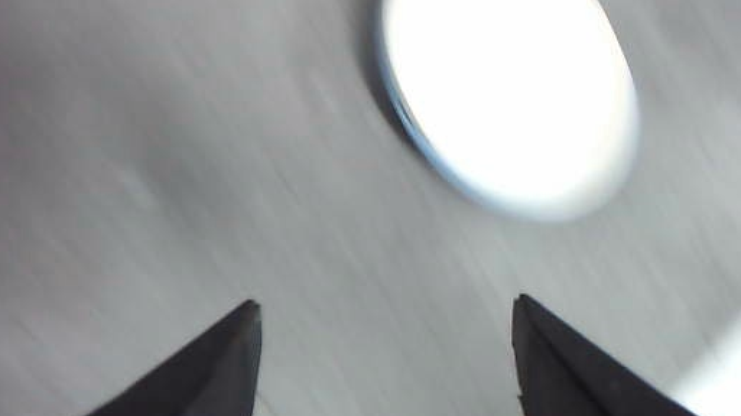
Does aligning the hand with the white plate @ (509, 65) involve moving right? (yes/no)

Yes

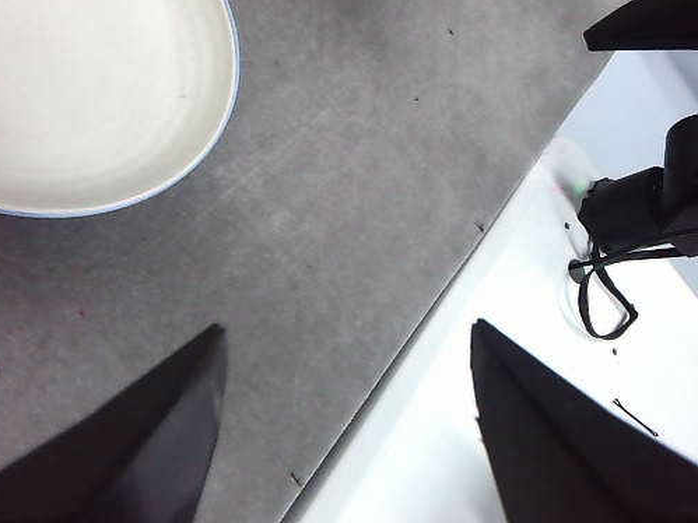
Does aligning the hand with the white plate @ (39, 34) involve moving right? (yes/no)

No

